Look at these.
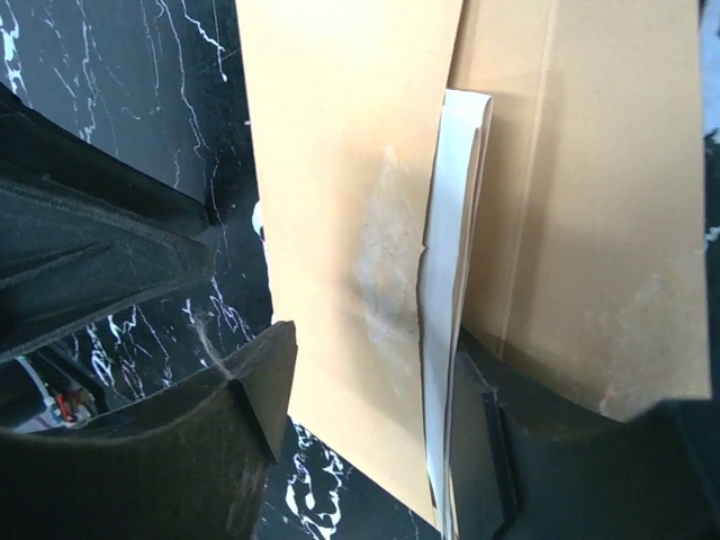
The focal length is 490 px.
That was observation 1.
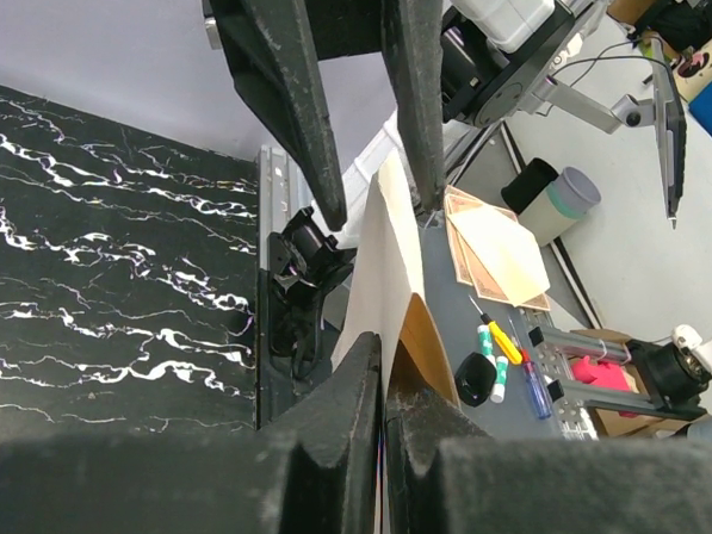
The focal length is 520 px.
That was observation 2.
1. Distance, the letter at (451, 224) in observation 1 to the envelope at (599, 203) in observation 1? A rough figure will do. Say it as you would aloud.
four centimetres
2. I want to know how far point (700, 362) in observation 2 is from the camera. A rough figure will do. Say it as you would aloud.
ninety-five centimetres
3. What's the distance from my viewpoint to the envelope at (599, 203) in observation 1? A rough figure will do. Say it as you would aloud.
twelve centimetres
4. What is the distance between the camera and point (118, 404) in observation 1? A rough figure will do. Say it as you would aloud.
forty centimetres
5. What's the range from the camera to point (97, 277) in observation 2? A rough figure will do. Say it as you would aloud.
fifty-nine centimetres
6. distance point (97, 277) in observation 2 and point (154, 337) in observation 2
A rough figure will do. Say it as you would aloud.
ten centimetres
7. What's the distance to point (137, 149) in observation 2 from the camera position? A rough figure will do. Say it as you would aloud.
seventy-four centimetres
